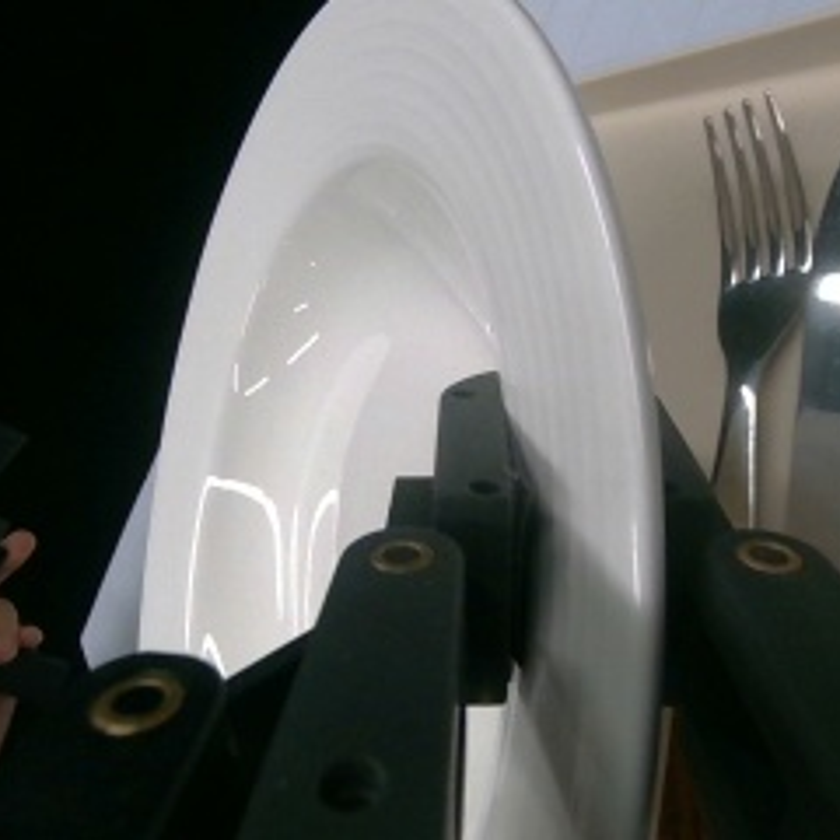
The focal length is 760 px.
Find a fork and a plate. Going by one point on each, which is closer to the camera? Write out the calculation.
Fork: pixel (764, 225), depth: about 18.7 cm
Plate: pixel (414, 267), depth: about 16.4 cm
Depths: 16.4 < 18.7
Closer: plate
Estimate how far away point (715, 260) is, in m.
0.197
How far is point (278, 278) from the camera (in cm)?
19.2
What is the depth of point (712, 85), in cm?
21.4
